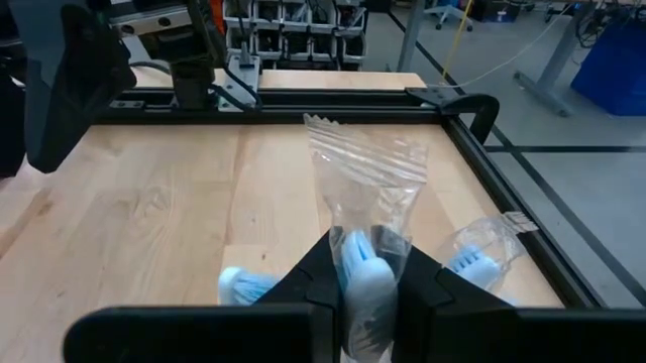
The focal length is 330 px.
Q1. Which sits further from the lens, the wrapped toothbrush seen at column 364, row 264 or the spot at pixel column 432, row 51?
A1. The spot at pixel column 432, row 51, I'd say.

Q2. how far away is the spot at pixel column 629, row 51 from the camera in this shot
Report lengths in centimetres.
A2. The camera is 223.7 centimetres from the spot at pixel column 629, row 51.

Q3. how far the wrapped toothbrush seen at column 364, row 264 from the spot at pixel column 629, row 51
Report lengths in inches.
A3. Approximately 124.3 inches.

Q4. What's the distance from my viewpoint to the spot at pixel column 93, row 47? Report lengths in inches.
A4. That's 6.6 inches.

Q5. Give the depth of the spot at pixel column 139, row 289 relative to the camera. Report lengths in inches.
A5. Around 10.5 inches.

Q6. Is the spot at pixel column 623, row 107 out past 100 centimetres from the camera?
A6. yes

